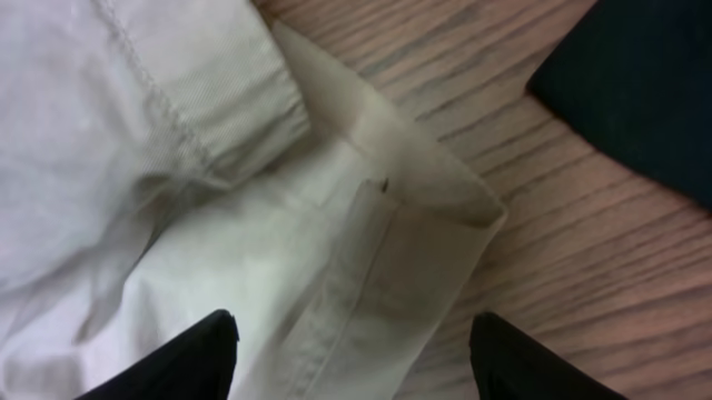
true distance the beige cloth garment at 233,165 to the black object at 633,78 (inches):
5.7
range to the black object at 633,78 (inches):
4.7
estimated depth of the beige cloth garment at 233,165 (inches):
5.4
